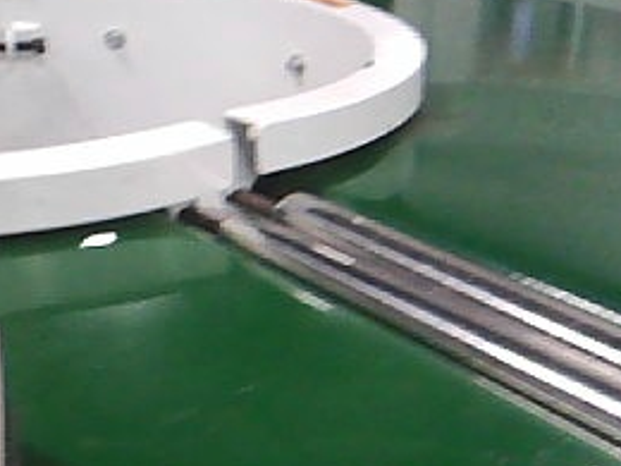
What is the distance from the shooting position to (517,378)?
509mm

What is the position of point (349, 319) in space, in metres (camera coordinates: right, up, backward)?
(0.019, -0.041, -0.560)

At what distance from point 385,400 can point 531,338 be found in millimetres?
95

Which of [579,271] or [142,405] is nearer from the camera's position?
[142,405]

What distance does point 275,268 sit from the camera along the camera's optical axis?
622 millimetres

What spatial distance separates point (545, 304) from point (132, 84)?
2.223ft

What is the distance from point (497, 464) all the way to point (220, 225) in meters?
0.27

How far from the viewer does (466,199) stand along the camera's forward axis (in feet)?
2.40

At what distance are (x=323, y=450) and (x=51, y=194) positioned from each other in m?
0.26

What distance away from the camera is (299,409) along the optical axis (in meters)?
0.48

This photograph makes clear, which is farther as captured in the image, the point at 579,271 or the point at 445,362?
the point at 579,271

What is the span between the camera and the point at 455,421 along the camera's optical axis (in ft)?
1.55

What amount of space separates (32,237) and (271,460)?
0.25 m

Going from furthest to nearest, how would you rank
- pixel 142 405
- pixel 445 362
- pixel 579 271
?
pixel 579 271 → pixel 445 362 → pixel 142 405

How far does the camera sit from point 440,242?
26.42 inches

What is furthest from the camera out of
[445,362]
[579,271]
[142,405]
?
[579,271]

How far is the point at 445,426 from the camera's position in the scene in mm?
470

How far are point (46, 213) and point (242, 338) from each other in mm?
159

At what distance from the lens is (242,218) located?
2.210ft

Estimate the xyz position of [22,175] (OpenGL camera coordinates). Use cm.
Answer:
(-15.3, 3.0, -63.1)

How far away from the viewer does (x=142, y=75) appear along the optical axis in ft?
3.82

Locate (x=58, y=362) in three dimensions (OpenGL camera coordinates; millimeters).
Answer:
(-110, -56, -514)
